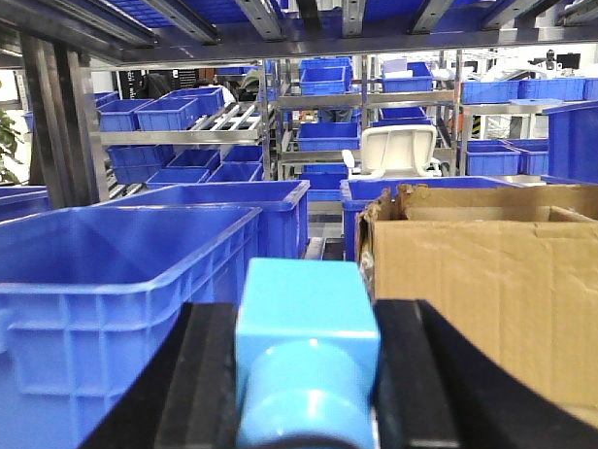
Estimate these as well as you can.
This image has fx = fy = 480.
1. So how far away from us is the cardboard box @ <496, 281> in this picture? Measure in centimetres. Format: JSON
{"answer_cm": 41.5}
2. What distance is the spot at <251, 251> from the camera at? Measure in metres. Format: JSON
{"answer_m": 0.680}
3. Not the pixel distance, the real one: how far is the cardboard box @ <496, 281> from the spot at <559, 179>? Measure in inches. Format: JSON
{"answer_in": 29.4}
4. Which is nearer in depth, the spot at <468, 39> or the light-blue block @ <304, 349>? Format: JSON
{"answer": "light-blue block @ <304, 349>"}
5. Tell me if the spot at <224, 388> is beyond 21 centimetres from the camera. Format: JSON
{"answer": false}
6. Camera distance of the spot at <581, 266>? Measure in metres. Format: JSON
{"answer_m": 0.398}
